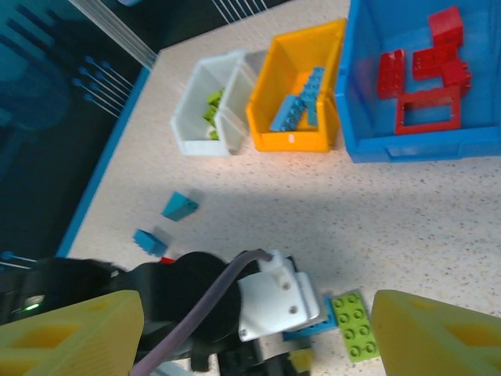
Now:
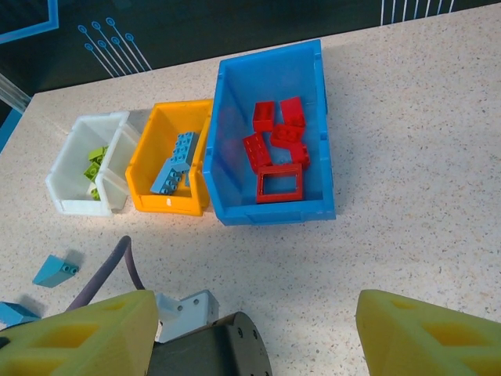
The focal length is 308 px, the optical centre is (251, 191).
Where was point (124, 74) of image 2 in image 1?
[239, 17]
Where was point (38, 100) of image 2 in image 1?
[163, 56]
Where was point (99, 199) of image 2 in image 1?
[217, 139]
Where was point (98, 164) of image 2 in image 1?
[215, 106]
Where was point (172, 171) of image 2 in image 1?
[293, 107]
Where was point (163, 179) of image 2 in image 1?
[283, 117]
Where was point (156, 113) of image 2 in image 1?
[276, 46]
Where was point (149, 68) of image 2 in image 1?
[265, 7]
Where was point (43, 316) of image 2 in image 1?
[170, 246]
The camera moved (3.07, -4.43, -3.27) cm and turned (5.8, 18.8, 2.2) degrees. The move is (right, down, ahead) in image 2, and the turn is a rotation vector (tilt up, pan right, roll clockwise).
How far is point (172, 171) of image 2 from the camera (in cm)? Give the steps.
Match in image 1: (293, 107)
Lens distortion: small
With the camera's turn undone = (293, 107) rotated by (-5.8, -18.8, -2.2) degrees = (188, 140)
Shift in y = 140 - 171 = -31 px
Pixels from centre = 140 - 191 = -51 px
Depth = (focal length · move down - pixels from centre · move ahead) / shift = (308 · (-4.43) - (-51) · (-3.27)) / (-31) = (-1364.44 - 166.77) / (-31) = -1531.21 / (-31) = 49.4 cm
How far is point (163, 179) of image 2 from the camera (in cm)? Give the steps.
Match in image 1: (283, 117)
Lens distortion: small
With the camera's turn undone = (283, 117) rotated by (-5.8, -18.8, -2.2) degrees = (179, 149)
Shift in y = 149 - 179 = -30 px
Pixels from centre = 149 - 191 = -42 px
Depth = (focal length · move down - pixels from centre · move ahead) / shift = (308 · (-4.43) - (-42) · (-3.27)) / (-30) = (-1364.44 - 137.34) / (-30) = -1501.78 / (-30) = 50.1 cm
